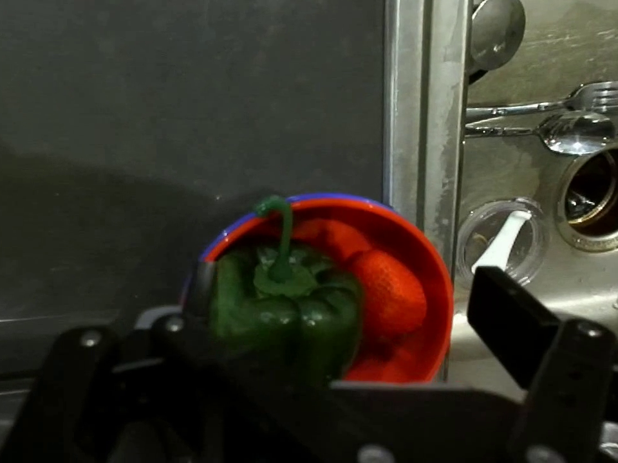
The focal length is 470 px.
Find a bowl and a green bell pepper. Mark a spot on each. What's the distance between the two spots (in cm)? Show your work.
Bowl: at (409, 365), depth ≈ 24.6 cm
Green bell pepper: at (286, 303), depth ≈ 19.4 cm
Gap across the image ≈ 7.8 cm
Depth gap = 24.6 - 19.4 = 5.2 cm
Total distance = sqrt(gap across the image^2 + depth gap^2) = sqrt(7.8^2 + 5.2^2) = 9.4 cm
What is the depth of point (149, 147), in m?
0.247
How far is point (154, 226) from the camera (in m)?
0.261
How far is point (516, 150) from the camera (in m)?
0.412
